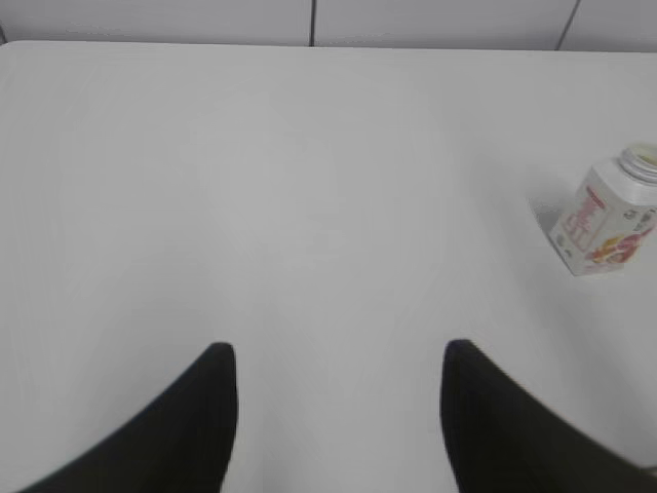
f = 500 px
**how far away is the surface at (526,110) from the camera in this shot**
56.6 cm

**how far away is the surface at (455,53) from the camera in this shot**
64.7 cm

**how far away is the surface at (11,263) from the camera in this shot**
37.1 cm

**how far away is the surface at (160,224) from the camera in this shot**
40.7 cm

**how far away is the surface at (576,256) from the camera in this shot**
39.1 cm

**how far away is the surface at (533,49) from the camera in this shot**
68.9 cm

